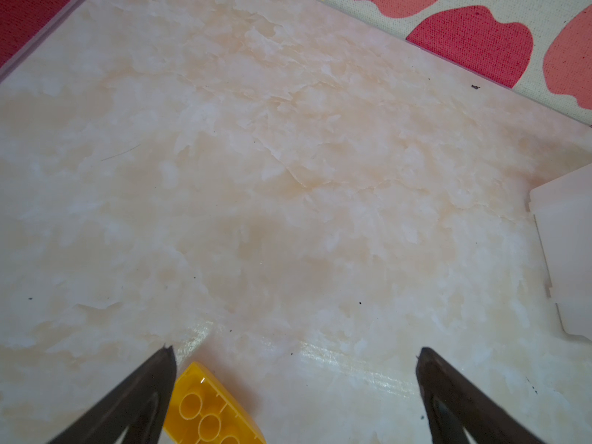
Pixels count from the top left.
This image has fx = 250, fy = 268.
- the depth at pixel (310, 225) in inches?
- Around 8.9 inches.
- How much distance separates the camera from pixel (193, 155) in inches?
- Around 8.8 inches.
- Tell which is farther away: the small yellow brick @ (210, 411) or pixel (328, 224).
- Pixel (328, 224).
